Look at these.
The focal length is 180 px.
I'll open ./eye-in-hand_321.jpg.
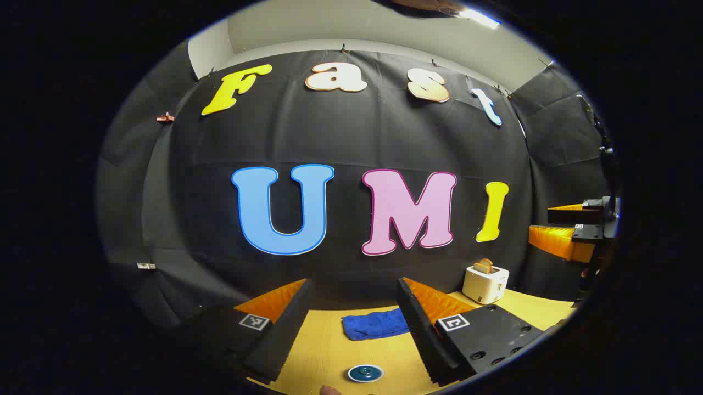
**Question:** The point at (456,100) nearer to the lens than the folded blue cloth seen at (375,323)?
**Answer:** No.

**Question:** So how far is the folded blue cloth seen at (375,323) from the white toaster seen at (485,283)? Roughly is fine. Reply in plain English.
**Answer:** About 44 cm apart.

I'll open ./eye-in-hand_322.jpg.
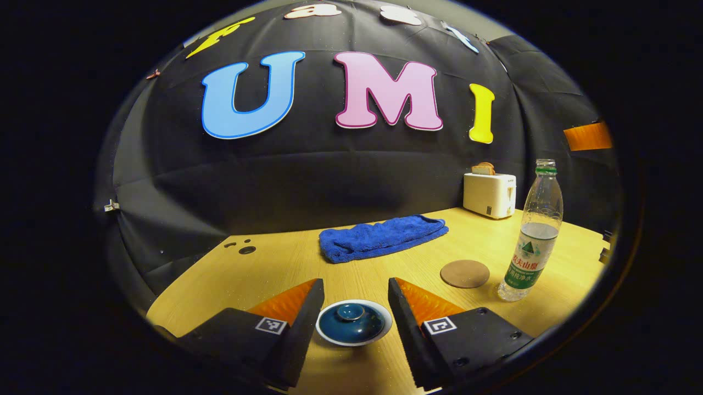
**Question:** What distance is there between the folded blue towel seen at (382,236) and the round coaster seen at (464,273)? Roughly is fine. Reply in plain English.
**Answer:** I'd say 22 cm.

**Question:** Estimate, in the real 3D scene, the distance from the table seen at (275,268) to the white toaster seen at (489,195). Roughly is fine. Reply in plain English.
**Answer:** It comes to 65 cm.

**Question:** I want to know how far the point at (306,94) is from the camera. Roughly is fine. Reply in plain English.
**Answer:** I'd estimate 37 cm.

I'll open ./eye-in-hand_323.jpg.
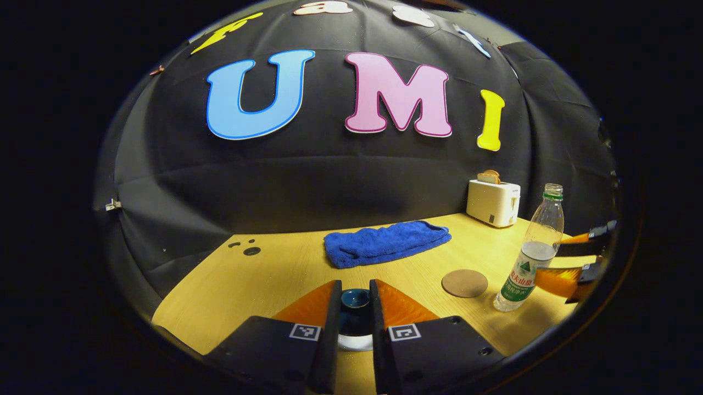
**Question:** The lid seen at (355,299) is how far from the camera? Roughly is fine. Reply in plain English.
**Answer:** Somewhere near 12 cm.

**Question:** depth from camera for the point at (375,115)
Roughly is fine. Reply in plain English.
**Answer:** I'd estimate 41 cm.

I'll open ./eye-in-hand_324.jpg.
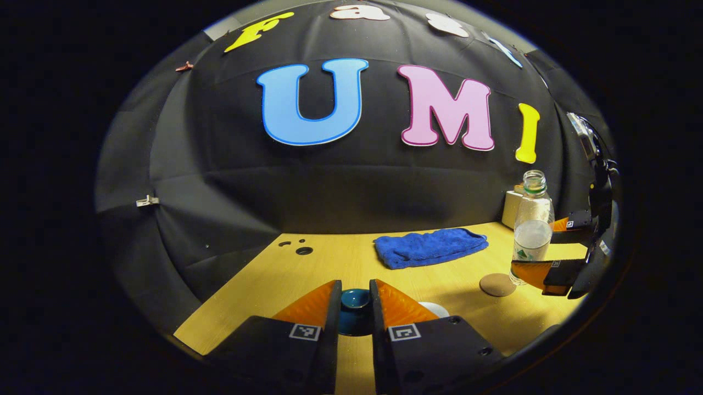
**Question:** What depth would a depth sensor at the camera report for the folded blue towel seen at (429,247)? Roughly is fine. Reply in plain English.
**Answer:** The folded blue towel seen at (429,247) sits about 43 cm away.

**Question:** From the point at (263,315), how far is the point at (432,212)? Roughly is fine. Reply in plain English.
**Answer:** About 57 cm, straight-line.

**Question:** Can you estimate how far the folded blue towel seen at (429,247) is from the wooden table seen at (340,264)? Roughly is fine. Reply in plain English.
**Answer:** roughly 25 cm

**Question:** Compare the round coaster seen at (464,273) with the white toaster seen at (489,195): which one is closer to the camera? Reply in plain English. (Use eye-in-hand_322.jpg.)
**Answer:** The round coaster sits closer.

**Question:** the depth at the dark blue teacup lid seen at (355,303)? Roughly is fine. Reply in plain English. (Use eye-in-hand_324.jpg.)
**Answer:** I'd say 11 cm.

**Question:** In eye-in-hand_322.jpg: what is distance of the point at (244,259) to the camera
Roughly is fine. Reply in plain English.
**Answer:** Maybe 37 cm.

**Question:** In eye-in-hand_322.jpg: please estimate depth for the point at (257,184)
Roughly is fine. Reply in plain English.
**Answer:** Roughly 44 cm.

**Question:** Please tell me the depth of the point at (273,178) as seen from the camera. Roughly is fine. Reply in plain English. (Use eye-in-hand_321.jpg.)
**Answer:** Around 48 cm.

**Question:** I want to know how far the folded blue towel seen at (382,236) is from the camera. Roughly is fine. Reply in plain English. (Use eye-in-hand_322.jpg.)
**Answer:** The folded blue towel seen at (382,236) sits about 41 cm away.

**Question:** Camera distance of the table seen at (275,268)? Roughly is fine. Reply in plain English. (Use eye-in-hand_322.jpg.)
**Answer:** The table seen at (275,268) sits about 33 cm away.

